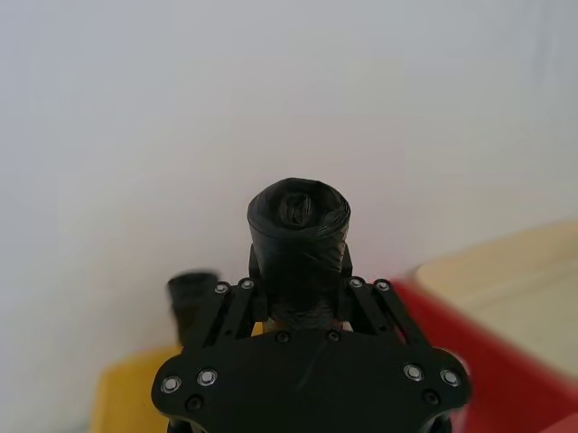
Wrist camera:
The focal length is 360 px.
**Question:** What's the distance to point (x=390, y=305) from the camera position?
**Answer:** Around 5.9 inches.

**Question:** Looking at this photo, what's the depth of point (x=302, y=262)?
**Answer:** 5.7 inches.

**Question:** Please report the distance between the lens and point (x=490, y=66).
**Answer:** The depth is 18.0 inches.

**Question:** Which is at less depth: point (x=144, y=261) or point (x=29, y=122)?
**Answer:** Point (x=29, y=122), I think.

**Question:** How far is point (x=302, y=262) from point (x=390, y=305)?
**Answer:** Straight line: 1.7 inches.

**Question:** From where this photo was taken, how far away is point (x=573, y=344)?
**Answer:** Roughly 17.6 inches from the viewpoint.

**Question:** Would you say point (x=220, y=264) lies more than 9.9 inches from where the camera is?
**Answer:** yes

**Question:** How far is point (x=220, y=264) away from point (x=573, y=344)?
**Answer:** Estimated: 17.8 inches.

